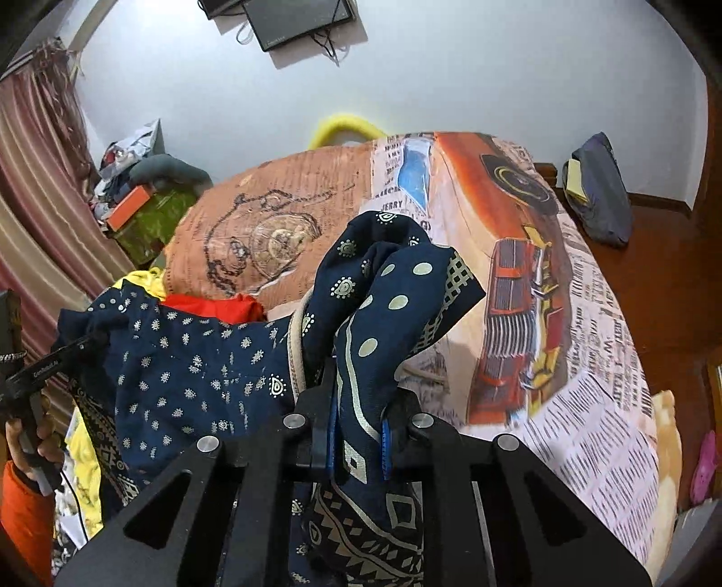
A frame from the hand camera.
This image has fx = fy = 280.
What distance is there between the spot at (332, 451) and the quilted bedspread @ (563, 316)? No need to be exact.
30 centimeters
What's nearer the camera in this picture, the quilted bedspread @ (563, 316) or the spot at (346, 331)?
the spot at (346, 331)
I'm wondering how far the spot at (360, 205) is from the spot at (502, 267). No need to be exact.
23 centimeters
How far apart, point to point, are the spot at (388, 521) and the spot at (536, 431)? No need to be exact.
16 centimeters
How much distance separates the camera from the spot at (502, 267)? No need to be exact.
31 centimeters
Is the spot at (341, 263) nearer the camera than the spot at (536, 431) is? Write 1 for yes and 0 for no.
1
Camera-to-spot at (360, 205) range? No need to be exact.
41 centimeters
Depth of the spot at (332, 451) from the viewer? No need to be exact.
7 centimeters
